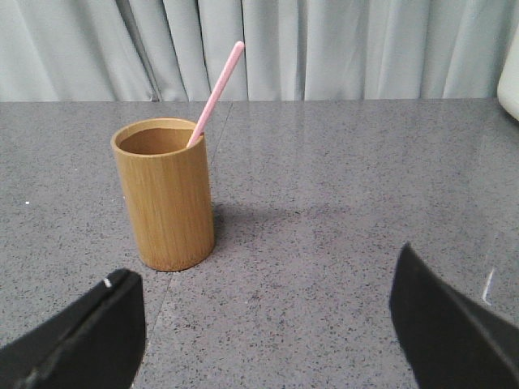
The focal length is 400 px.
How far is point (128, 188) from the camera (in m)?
0.354
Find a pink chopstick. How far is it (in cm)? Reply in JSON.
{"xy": [215, 95], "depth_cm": 33.9}
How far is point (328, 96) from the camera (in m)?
0.771
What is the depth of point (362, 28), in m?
0.707
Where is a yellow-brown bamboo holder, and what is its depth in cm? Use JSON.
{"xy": [166, 195], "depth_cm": 34.9}
